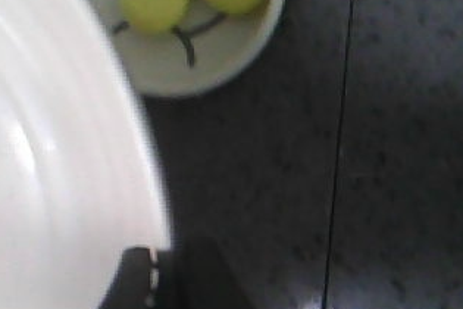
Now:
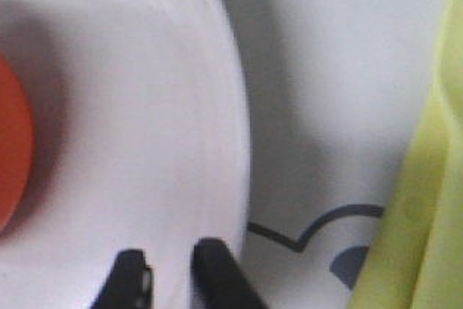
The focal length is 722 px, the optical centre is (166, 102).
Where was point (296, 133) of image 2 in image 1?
out of view
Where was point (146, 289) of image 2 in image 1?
on the gripper
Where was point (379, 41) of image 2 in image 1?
out of view
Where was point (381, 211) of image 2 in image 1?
out of view
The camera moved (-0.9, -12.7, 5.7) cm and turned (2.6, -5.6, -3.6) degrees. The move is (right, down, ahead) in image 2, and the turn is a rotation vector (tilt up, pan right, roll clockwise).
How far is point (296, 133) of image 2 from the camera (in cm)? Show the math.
In image 1: out of view, so can't triangulate
Depth ≈ 18.3 cm
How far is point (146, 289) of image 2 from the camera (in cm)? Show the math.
In image 1: it moves with the camera, so can't triangulate
Depth ≈ 9.8 cm
